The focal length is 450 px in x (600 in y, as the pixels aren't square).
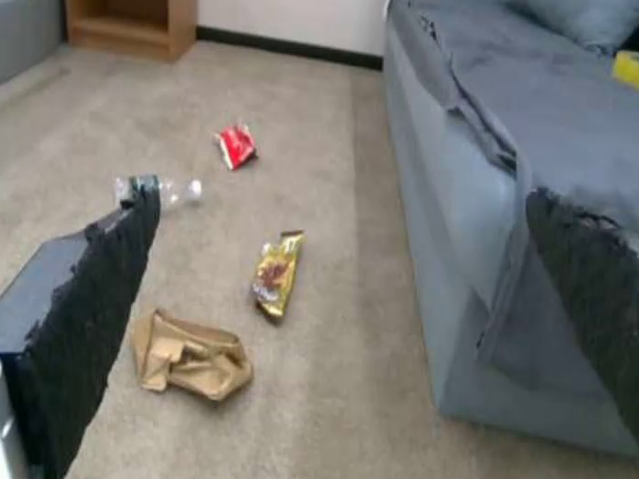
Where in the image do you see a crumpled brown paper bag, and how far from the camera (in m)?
(187, 353), 0.648 m

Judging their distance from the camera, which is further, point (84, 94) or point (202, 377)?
point (84, 94)

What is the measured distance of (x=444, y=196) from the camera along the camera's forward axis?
2.081ft

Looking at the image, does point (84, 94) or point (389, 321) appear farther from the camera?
point (84, 94)

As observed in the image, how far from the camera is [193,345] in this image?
0.645m

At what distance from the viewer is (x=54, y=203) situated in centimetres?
92.4

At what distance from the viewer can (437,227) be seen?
0.721 meters

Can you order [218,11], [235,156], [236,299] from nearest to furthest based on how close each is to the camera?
[236,299] → [235,156] → [218,11]

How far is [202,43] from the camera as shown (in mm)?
1905

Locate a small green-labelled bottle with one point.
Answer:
[161,190]

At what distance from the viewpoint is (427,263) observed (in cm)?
78.3

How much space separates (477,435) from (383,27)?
5.025 feet

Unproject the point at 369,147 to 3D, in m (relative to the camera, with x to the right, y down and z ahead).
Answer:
(0.153, -0.211, 1.366)

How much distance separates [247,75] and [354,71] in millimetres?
492

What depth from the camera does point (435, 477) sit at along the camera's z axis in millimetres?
619

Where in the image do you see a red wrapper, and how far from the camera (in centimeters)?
(237,145), 118.1 centimeters

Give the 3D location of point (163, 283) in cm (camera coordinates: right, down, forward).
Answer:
(-28.1, 5.9, 80.5)

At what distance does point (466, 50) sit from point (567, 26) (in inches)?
19.17

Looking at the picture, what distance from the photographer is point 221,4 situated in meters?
1.898

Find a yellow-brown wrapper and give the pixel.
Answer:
(277,273)

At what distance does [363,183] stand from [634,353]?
3.645ft
